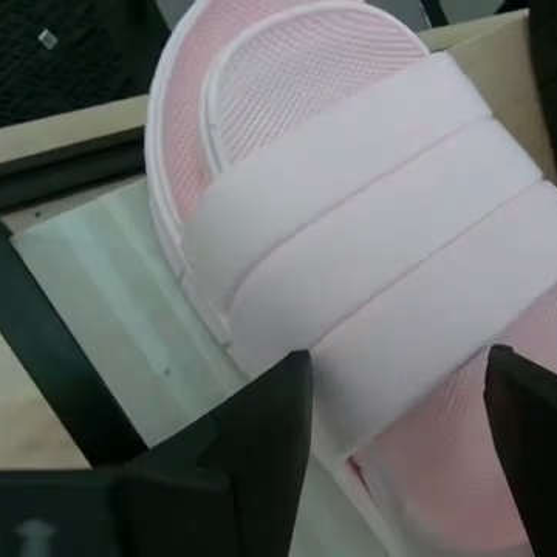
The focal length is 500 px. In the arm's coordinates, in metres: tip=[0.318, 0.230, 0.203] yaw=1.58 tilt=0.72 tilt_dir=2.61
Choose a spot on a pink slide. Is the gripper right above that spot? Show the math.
Pink slide: at (378, 245)
Where the gripper would land: (395, 371)
Error right in the picture ≈ -0.005 m
Error up in the picture ≈ 0.028 m
Picture right, in the arm's axes = (cos(yaw), sin(yaw)) = (cos(1.58), sin(1.58)) = (-0.009, 1.000)
Picture up, in the arm's axes = (-sin(yaw), cos(yaw)) = (-1.000, -0.009)
Move = error right × picture right + error up × picture up = -0.005 × (-0.009, 1.000) + 0.028 × (-1.000, -0.009) = (-0.028, -0.005) m
New position = tip + move = (0.318, 0.230) + (-0.028, -0.005) = (0.290, 0.225) m
Distance to move = √((-0.028)² + (-0.005)²) = 0.028 m
Lined up (within 0.02 m)? 0.028 ≥ 0.02, so no
